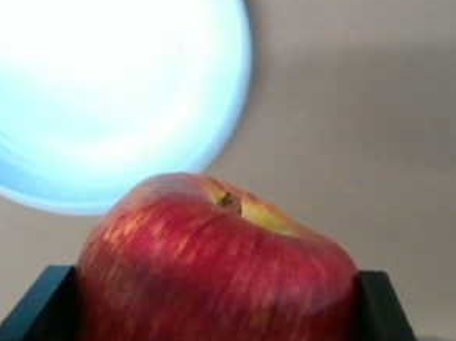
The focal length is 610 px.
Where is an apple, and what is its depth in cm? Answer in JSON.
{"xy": [215, 316], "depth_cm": 12.1}
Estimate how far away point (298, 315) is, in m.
0.124
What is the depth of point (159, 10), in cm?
34.4
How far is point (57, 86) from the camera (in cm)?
35.8
